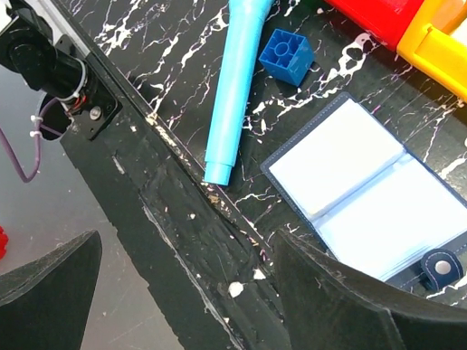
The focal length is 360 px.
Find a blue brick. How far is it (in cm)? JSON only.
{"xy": [286, 57], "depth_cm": 32.2}
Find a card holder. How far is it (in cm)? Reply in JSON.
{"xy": [376, 206], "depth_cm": 28.8}
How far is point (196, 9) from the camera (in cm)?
43.6
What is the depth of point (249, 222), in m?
0.35
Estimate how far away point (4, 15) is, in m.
0.38
